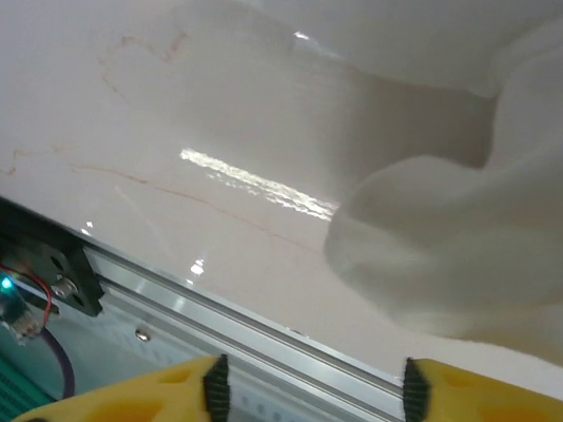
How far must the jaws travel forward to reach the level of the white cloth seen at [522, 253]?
12 mm

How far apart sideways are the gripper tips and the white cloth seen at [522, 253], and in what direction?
right by 46 mm

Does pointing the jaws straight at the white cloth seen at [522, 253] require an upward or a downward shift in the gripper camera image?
up

